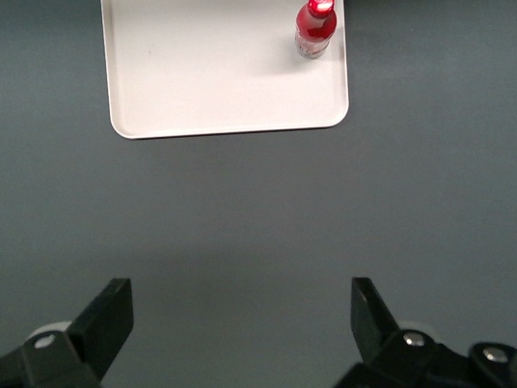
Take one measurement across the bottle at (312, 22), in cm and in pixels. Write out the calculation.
Physical size ≈ 4.7 cm
Edges: (296, 22), (335, 24)
Size in the image = √((335 - 296)² + (24 - 22)²) = 39 px
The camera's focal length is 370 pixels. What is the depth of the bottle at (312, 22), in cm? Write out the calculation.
Depth = focal length × physical size / size in the image = 370 × 4.7 / 39 = 44.6 cm
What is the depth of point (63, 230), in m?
0.61
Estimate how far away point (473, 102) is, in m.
0.57
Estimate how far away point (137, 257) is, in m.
0.61
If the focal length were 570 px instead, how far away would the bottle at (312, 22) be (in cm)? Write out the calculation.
Depth = focal length × physical size / size in the image = 570 × 4.7 / 39 = 68.7 cm
